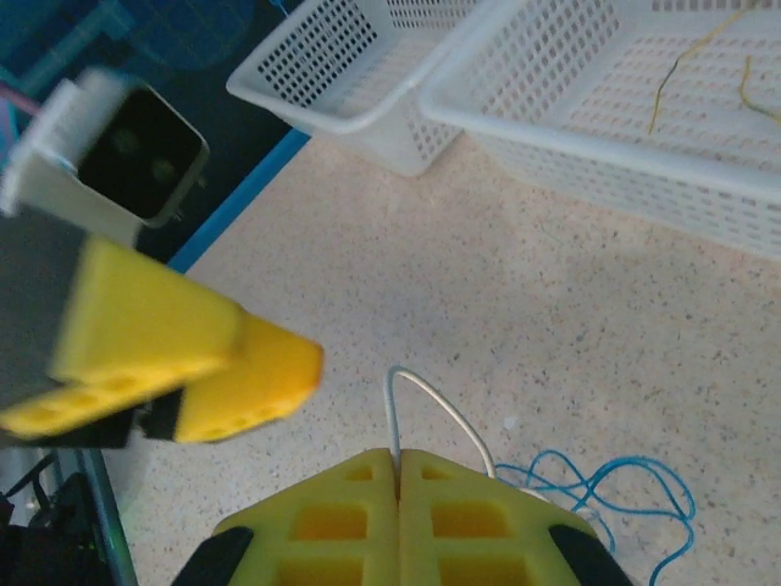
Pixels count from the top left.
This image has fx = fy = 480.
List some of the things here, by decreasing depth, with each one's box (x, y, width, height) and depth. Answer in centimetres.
- white plastic basket: [227, 0, 253, 176]; 65.9 cm
- white plastic basket: [421, 0, 360, 259]; 41.3 cm
- blue cable: [495, 449, 202, 137]; 26.1 cm

